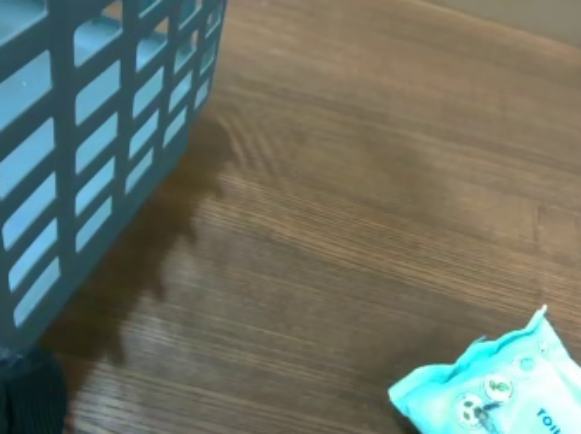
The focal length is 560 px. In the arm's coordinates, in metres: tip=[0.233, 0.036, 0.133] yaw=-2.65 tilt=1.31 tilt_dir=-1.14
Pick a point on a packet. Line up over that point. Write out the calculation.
Packet: pixel (516, 419)
Spot straight below the gripper: below the image
Error right in the image ~ 0.090 m
Error up in the image ~ 0.052 m
Image right, in the arm's axes = (cos(yaw), sin(yaw)) = (cos(-2.65), sin(-2.65)) = (-0.882, -0.472)
Image up, in the arm's axes = (-sin(yaw), cos(yaw)) = (0.472, -0.882)
Move = error right * image right + error up * image up = 0.090 * (-0.882, -0.472) + 0.052 * (0.472, -0.882) = (-0.055, -0.088) m
Goal = tip + move = (0.233, 0.036) + (-0.055, -0.088) = (0.178, -0.052) m
Distance to move = sqrt((-0.055)**2 + (-0.088)**2) = 0.104 m
Lined up already (within 0.02 m)? 0.104 >= 0.02, so no
